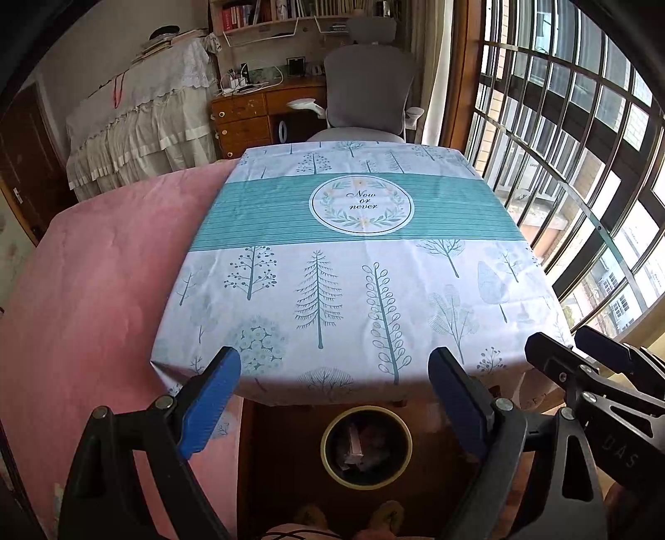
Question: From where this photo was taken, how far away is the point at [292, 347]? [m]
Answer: The depth is 0.302 m.

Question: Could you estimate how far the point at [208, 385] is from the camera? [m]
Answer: Close to 0.083 m.

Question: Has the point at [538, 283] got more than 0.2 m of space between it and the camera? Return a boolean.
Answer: true

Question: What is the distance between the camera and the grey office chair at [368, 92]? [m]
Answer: I'd estimate 1.019 m.

